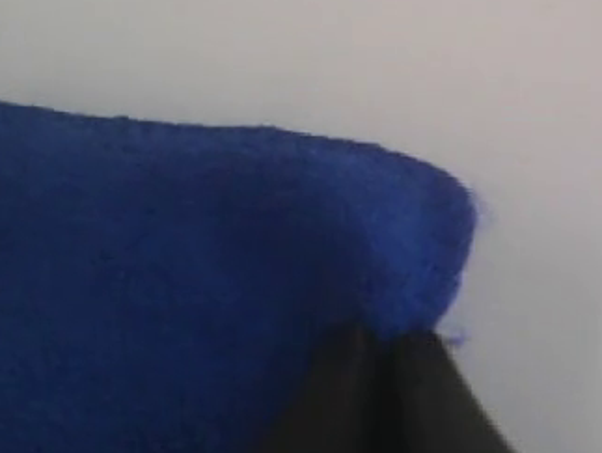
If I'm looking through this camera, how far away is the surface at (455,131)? 174 millimeters
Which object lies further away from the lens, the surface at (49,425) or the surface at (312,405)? the surface at (49,425)
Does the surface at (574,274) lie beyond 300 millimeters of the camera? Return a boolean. false
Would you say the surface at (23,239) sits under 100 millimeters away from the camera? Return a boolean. false
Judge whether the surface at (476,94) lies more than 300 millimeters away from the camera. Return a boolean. false
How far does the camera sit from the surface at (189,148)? 163 millimeters
